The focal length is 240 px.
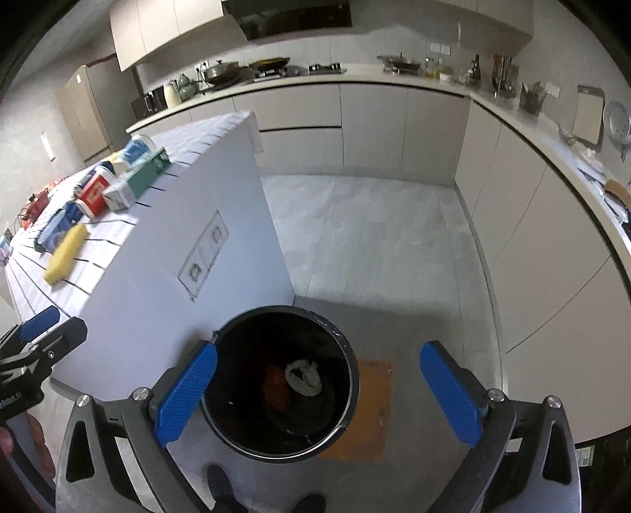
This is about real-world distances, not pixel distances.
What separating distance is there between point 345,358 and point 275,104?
65.52 inches

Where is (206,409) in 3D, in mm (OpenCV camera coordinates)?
(-160, 196, 280)

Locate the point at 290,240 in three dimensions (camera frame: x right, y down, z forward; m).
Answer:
(-0.165, -0.188, 1.397)

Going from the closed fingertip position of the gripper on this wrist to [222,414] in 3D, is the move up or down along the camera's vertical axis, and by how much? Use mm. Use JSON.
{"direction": "down", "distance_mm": 186}

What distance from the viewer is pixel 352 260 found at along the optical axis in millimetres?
1261

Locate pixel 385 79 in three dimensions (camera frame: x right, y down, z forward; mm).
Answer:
(412, -1179, 1085)

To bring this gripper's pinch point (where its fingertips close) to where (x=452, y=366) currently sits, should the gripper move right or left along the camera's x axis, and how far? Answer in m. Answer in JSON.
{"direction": "right", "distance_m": 0.053}

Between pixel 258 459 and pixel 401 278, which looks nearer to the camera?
pixel 258 459

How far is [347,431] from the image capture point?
1.418ft

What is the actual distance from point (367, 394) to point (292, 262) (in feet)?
2.989

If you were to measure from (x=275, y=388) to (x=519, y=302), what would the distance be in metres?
0.947

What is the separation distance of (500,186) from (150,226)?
1.318m

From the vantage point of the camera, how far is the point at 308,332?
15.40 inches

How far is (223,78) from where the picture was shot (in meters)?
1.380

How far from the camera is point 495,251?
961mm

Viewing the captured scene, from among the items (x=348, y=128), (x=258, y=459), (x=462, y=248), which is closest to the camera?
(x=258, y=459)

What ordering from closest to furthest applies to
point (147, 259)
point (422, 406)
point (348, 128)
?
point (147, 259) → point (422, 406) → point (348, 128)

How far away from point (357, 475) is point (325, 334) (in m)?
0.741

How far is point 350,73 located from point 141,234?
1656 mm

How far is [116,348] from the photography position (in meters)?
0.237

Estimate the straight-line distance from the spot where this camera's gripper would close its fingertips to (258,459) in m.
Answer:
0.240

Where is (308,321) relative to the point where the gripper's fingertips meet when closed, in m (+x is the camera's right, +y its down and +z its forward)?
(-0.017, 0.040, 0.238)

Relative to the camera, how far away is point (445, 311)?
1026mm

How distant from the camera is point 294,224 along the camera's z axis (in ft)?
4.848

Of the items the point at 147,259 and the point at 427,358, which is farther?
the point at 147,259

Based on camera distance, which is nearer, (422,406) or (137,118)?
(422,406)

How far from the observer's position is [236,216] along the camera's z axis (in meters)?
0.575
